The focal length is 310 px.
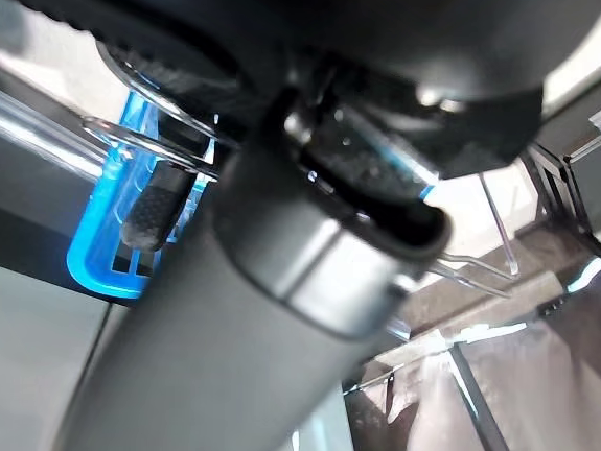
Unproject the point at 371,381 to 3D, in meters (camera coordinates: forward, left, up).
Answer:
(1.131, -0.261, -0.579)

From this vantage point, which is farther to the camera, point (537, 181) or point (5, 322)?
point (537, 181)

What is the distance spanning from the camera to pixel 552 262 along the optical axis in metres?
0.82

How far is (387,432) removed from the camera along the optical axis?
1.02 metres

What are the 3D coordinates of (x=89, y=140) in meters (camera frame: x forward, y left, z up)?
(0.516, 0.336, 0.135)

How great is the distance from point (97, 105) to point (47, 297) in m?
0.36

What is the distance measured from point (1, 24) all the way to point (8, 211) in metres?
0.26

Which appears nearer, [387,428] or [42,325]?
[42,325]

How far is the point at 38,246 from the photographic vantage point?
54.3 cm

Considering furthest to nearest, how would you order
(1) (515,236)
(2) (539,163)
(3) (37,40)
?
(1) (515,236) → (2) (539,163) → (3) (37,40)

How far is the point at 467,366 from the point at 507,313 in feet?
0.69

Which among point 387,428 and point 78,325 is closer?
point 78,325

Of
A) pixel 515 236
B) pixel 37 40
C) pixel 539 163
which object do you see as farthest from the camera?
pixel 515 236

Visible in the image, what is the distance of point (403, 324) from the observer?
98.2 centimetres

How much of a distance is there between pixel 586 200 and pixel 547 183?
8.7 cm

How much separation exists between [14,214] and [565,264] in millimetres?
1175

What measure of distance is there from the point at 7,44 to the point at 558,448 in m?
1.39

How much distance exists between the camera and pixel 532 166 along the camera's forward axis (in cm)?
71.1

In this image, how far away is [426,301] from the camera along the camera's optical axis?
39.53 inches

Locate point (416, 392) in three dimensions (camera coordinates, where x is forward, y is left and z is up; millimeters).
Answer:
(1032, -391, -565)

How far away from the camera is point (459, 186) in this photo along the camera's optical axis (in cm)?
76.3

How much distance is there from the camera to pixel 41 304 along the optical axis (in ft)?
1.85

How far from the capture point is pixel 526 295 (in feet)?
2.85
